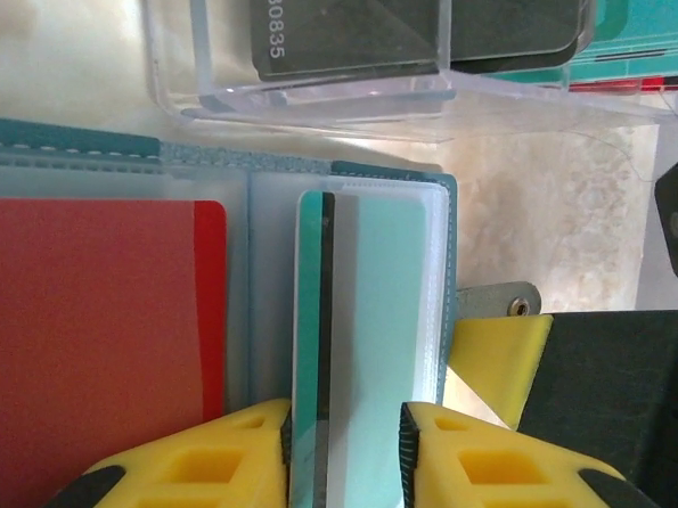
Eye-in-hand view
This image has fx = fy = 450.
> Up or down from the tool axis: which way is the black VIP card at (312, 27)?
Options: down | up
up
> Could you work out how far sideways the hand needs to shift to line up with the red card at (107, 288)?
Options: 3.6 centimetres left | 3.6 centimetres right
3.6 centimetres left
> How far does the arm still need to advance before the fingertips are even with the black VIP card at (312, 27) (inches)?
0.6 inches.
